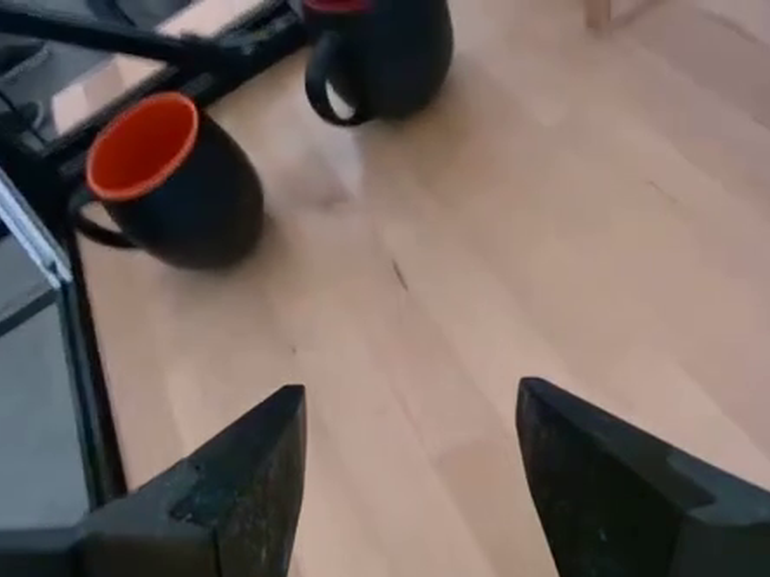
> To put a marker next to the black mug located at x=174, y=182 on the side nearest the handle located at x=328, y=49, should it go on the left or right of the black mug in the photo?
right
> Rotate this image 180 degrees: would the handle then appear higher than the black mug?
no
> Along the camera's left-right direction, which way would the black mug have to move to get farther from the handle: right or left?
left
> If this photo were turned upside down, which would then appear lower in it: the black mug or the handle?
the handle
